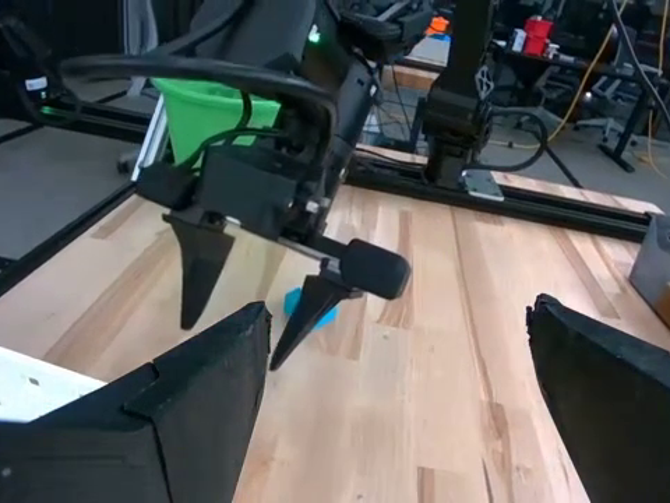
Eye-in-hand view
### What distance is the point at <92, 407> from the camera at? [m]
Approximately 0.063 meters.

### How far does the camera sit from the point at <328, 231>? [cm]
Close to 51.3 centimeters.

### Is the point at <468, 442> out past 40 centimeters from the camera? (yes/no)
No

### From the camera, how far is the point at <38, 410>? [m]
I'd estimate 0.165 meters.

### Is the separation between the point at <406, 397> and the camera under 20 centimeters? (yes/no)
No

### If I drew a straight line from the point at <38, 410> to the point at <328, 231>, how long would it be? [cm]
I get 37.0 centimeters.

